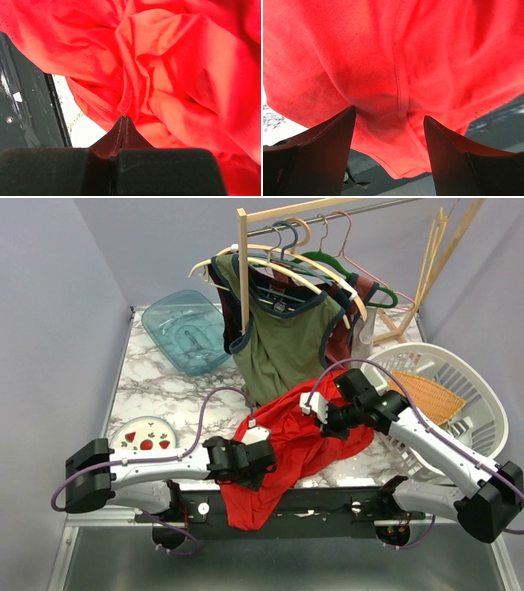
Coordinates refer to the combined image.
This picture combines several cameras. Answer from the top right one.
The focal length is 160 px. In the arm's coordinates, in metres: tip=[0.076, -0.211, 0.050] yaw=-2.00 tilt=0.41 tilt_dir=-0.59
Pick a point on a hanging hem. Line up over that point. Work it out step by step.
Hanging hem: pixel (399, 174)
Spot straight below the gripper: (387, 118)
Gap right in the picture ≈ 0.016 m
Gap up in the picture ≈ -0.124 m
Picture right, in the arm's axes = (cos(yaw), sin(yaw)) = (cos(-2.00), sin(-2.00)) = (-0.416, -0.909)
Picture up, in the arm's axes = (-sin(yaw), cos(yaw)) = (0.909, -0.416)
Move = gap right · picture right + gap up · picture up = 0.016 · (-0.416, -0.909) + (-0.124) · (0.909, -0.416) = (-0.119, 0.037) m
Target = tip + move = (0.076, -0.211) + (-0.119, 0.037) = (-0.043, -0.174) m
Distance to move = √((-0.119)² + 0.037²) = 0.125 m
Lined up already (within 0.02 m)? 0.125 ≥ 0.02, so no
